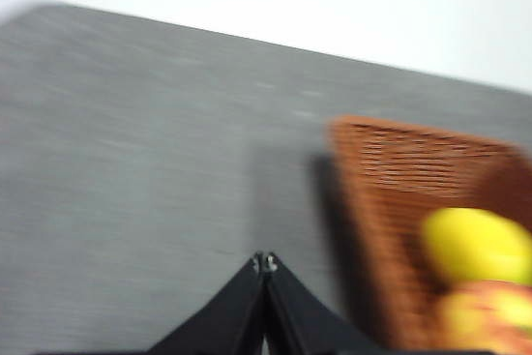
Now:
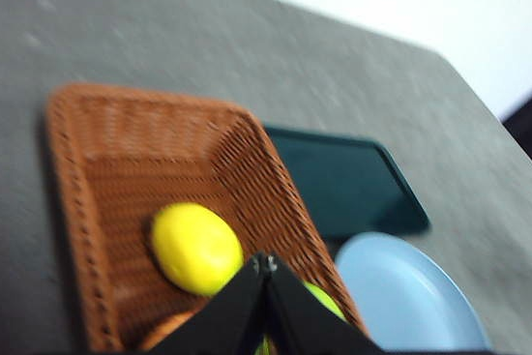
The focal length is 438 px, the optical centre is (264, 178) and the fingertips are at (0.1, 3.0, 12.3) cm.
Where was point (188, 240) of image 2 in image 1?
[471, 235]
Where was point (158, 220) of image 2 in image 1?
[431, 225]
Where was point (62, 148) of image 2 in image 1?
[344, 163]
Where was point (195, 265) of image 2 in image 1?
[483, 260]
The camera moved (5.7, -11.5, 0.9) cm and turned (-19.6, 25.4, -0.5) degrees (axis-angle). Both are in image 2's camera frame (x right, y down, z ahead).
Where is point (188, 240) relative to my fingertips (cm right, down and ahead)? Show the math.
Same point in image 1: (471, 235)
Lens distortion: small
Corrected for the turn = (471, 235) rotated by (19.6, -25.4, 0.5) degrees = (263, 84)
Parallax in y = 84 - 240 = -156 px
Pixels from centre = 84 - 178 = -94 px
Depth = (focal length * move down - pixels from centre * move ahead) / parallax = (438 * (-11.5) - (-94) * 0.9) / (-156) = (-5037 - (-84.6)) / (-156) = -4952.4 / (-156) = 31.7 cm
Right of the camera = (x - centre x) * depth / focal length = (188 - 264) * 31.7 / 438 = -5.5 cm
Down from the camera = (y - centre y) * depth / focal length = (240 - 178) * 31.7 / 438 = 4.5 cm
Offset = (right, down, depth) - fingertips = (-5.5, 4.5, 31.7) - (0.1, 3.0, 12.3) = (-5.6, 1.5, 19.4) cm
Between the fingers? no
